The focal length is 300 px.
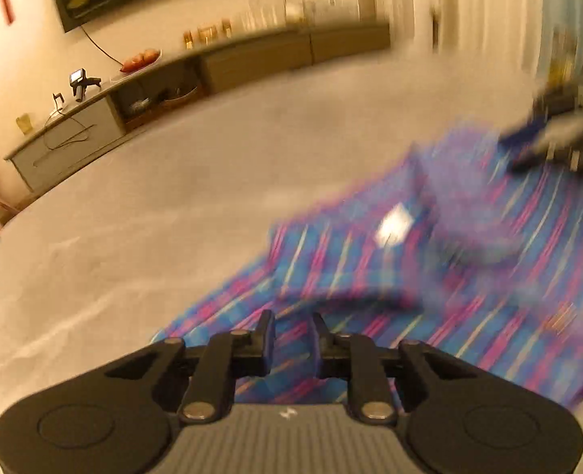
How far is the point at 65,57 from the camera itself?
1.17 m

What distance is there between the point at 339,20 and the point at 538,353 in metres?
2.21

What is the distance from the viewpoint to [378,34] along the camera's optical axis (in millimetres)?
1531

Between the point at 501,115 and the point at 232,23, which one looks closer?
the point at 501,115

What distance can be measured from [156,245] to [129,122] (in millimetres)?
1591

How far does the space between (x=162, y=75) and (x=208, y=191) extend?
152.2 cm

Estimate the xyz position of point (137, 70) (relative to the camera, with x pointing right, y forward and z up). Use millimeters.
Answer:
(-876, 1388, 974)

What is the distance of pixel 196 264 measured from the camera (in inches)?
10.18

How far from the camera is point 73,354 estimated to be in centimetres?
20.5

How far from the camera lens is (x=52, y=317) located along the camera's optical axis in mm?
244

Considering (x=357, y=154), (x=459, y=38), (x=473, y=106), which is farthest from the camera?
(x=459, y=38)

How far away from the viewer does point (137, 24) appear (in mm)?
1276

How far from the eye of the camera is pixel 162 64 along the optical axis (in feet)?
4.50

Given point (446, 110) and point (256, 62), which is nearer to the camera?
point (446, 110)

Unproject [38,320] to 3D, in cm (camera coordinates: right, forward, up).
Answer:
(-28.7, 24.4, -9.0)

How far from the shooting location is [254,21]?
152.4 cm

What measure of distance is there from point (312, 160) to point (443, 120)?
0.23 m

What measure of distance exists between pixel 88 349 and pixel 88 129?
153.5 cm

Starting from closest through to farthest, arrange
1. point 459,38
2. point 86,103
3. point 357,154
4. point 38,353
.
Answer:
point 38,353 < point 357,154 < point 86,103 < point 459,38

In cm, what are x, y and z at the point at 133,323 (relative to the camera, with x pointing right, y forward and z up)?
(-13.3, 22.2, -7.1)

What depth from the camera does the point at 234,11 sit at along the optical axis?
1.46 m

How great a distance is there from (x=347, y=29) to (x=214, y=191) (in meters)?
1.74

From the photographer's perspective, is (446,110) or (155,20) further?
(155,20)
